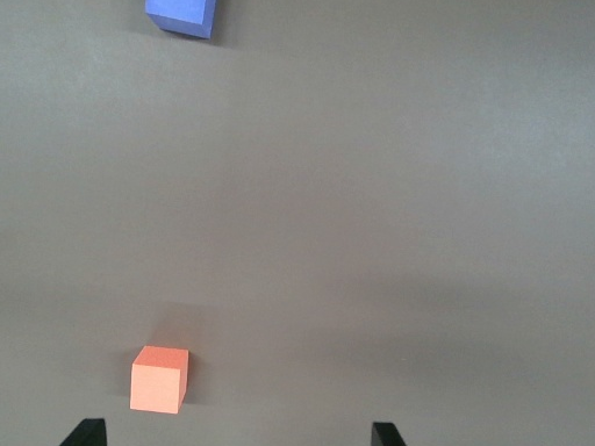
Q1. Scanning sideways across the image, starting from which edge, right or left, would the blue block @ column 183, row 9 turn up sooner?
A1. Left.

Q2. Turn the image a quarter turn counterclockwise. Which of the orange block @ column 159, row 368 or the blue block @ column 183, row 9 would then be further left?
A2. The blue block.

